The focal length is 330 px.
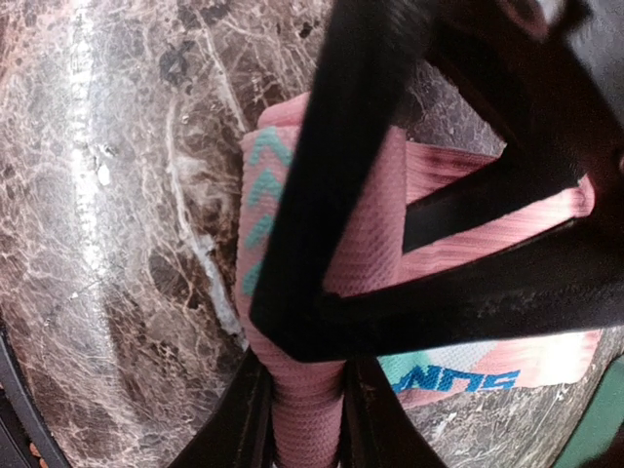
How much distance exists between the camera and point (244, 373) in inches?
2.42

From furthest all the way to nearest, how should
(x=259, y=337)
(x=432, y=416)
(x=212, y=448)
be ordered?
(x=432, y=416) → (x=259, y=337) → (x=212, y=448)

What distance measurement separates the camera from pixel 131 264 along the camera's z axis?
0.08 m

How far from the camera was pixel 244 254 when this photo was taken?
73 millimetres

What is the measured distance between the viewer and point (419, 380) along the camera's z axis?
0.325ft

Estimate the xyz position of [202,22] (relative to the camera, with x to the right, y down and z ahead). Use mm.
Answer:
(-26, -56, 74)

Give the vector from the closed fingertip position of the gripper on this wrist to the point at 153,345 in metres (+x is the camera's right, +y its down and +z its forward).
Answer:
(-0.044, 0.002, 0.007)

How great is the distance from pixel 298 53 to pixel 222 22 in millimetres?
23

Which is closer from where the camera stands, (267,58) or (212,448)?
(212,448)

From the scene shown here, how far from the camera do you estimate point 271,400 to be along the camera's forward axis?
2.73 inches

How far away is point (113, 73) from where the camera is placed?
6.9 cm

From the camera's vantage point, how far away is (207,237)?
0.09m

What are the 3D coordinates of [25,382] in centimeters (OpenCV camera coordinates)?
(-8.8, 4.7, 7.4)

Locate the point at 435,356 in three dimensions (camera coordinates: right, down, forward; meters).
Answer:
(0.042, 0.039, 0.096)

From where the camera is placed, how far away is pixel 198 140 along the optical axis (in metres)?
0.08

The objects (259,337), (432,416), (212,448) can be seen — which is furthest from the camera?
(432,416)

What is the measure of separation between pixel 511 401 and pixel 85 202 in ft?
0.81

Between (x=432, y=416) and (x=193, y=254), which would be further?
(x=432, y=416)

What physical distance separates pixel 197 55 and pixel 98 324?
0.08 meters

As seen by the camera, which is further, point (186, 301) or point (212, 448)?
point (186, 301)

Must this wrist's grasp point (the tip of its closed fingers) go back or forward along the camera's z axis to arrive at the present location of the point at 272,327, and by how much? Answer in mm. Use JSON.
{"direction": "back", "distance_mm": 20}

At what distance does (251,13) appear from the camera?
7.7 centimetres

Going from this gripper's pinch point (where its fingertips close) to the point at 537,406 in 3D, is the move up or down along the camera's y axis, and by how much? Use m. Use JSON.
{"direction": "down", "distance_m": 0.107}

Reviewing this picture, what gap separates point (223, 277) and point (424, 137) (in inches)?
3.07

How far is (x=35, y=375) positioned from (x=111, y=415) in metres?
0.03

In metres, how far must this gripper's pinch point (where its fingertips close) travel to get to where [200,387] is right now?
0.04

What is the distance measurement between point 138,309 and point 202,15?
8.2cm
